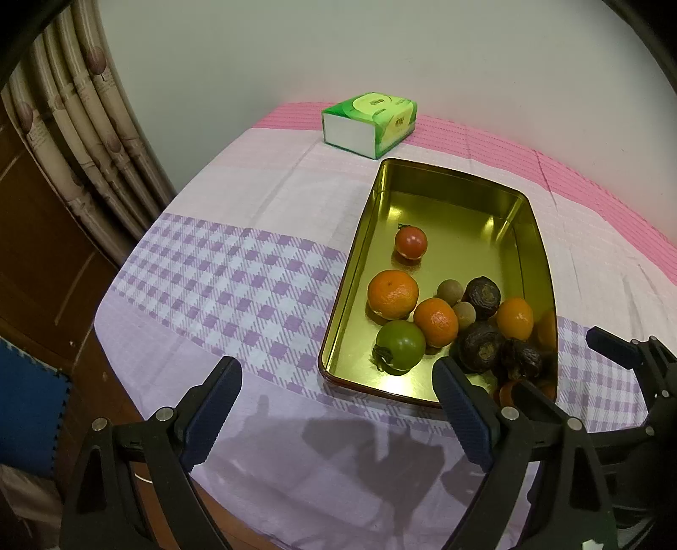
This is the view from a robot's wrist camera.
If a lid made to fit the green tissue pack were put over the green tomato seen at 401,347, would it be too small?
No
If rows were numbered upward starting from the bottom edge, which of the green tomato seen at 401,347 or the green tissue pack would be in a higher-numbered row?
The green tissue pack
Would the gripper need to open wider for the green tomato seen at 401,347 than for the green tissue pack?
No
If you scatter-plot the objects' pixel coordinates on matplotlib's default y-up axes without inverting them, which of the green tomato seen at 401,347 or the green tissue pack is plotted higher?
The green tomato
